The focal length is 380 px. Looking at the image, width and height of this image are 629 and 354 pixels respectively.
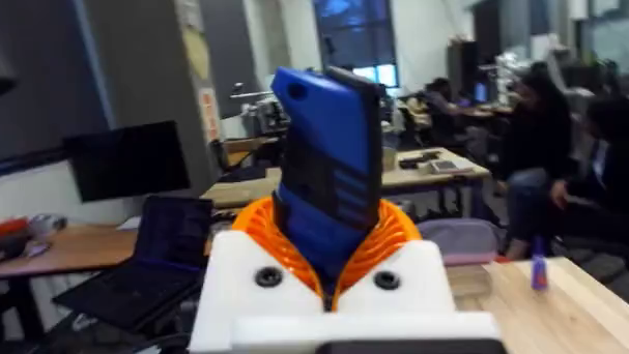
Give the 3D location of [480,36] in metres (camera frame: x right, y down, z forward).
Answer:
(2.562, -2.174, 5.787)

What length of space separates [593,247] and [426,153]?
48.56 inches

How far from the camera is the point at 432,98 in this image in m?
5.50

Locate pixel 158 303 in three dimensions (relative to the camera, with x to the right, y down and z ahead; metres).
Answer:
(-0.387, 0.314, 0.945)

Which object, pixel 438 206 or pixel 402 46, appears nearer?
pixel 438 206

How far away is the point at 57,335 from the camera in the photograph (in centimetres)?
237.0

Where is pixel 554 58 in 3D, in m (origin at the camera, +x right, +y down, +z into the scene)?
(2.753, -1.362, 4.275)

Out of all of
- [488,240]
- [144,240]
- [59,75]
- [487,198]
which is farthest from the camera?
[59,75]

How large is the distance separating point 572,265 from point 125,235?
6.114 ft

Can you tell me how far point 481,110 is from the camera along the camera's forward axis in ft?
15.62

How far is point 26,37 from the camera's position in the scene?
2.57 m

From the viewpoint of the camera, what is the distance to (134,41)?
3.03 meters

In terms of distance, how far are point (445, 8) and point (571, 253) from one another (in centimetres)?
504.7

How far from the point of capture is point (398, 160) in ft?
8.65

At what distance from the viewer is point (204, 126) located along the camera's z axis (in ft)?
10.41

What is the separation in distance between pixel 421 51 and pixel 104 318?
619.7cm

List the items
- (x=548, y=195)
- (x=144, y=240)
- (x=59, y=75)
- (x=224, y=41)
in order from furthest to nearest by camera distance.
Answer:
(x=224, y=41), (x=59, y=75), (x=548, y=195), (x=144, y=240)

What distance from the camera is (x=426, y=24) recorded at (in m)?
6.05

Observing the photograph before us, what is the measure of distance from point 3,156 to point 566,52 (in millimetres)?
5325

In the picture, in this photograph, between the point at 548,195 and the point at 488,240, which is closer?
the point at 488,240

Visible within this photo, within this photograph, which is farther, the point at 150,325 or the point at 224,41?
the point at 224,41

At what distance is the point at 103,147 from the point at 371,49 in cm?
511.3

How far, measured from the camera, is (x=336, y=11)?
6132mm
